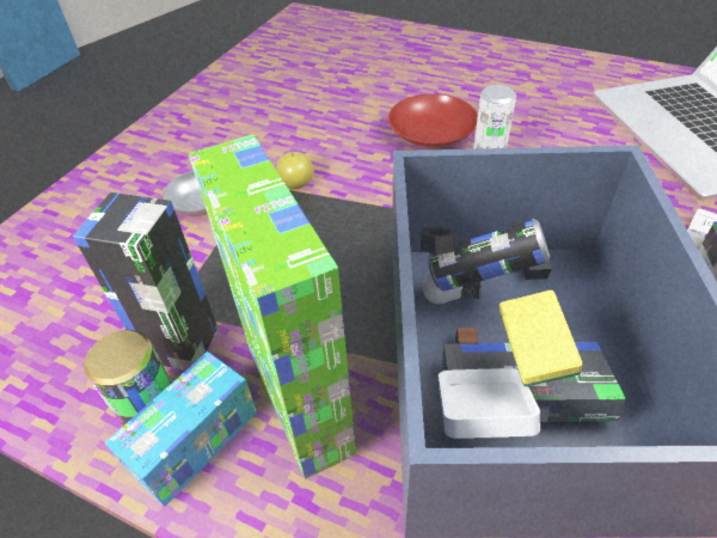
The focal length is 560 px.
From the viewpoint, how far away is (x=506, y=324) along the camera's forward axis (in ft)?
1.85

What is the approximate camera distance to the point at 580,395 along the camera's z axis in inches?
22.76

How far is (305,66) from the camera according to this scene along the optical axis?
1.20m

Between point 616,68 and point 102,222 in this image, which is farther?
point 616,68

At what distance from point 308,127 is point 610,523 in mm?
797

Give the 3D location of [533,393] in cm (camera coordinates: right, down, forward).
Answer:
(18.4, 13.1, 58.2)

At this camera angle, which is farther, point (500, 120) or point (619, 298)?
point (500, 120)

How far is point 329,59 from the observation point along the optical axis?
4.006ft

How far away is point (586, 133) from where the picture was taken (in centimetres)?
99.4

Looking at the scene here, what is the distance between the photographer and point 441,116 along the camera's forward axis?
1.04 metres

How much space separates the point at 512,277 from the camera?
0.76m

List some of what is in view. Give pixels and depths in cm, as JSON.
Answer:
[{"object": "can", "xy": [495, 117], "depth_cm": 84.8}, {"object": "box", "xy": [184, 427], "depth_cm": 55.2}]

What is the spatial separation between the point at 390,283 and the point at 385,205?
0.17 metres

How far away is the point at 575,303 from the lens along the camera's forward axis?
2.385 ft

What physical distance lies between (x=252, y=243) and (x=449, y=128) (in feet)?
2.29

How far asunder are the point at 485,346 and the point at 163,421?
0.36 m

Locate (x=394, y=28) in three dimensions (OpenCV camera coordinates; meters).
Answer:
(0.086, -0.569, 1.316)
